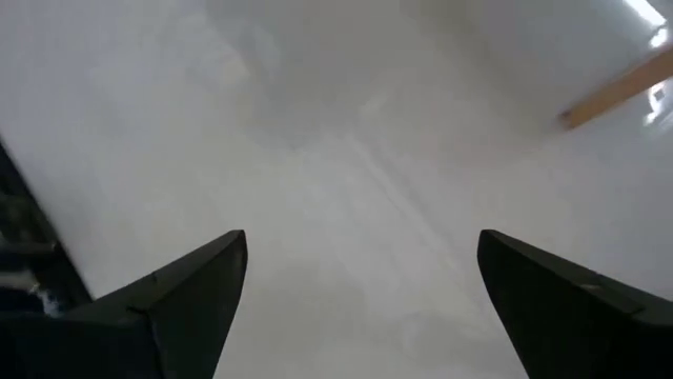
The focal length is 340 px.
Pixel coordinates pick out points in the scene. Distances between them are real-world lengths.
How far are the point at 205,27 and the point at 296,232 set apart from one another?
21.8 cm

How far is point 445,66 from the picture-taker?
34.8 cm

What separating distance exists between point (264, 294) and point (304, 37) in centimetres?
24.6

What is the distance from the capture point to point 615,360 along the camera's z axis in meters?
0.061

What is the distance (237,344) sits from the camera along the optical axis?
265mm

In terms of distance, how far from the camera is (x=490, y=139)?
0.333 meters

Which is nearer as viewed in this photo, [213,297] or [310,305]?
[213,297]

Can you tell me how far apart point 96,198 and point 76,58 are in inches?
5.35

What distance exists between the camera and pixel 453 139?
1.078ft

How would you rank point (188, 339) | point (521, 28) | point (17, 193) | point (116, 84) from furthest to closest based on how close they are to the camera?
point (521, 28) > point (116, 84) > point (17, 193) > point (188, 339)

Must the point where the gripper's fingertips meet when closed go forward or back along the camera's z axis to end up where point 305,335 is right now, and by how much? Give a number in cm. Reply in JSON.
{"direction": "forward", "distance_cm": 16.3}

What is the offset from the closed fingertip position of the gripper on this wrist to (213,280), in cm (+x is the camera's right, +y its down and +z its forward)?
(-4.1, 0.4, -2.5)

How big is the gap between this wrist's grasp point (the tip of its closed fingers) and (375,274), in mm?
189

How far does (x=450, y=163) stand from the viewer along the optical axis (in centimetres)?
32.2

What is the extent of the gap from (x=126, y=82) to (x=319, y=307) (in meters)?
0.264

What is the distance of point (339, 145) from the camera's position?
0.314 metres

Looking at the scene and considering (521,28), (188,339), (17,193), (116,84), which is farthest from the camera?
(521,28)

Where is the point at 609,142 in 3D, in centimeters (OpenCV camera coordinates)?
(28.0, -4.9, 34.6)

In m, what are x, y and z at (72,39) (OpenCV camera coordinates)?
(-0.245, -0.140, 0.312)

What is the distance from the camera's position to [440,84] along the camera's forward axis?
342 mm

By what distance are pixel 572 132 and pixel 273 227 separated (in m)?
0.313

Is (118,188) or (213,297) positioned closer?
(213,297)

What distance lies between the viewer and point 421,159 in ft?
1.049

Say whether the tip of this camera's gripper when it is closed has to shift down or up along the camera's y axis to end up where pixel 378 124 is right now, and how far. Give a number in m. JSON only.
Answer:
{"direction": "up", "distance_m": 0.081}

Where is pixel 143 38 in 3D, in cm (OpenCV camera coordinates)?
(-18.3, -14.4, 32.0)

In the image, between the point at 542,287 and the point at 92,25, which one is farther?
the point at 92,25

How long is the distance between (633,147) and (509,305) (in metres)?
0.371
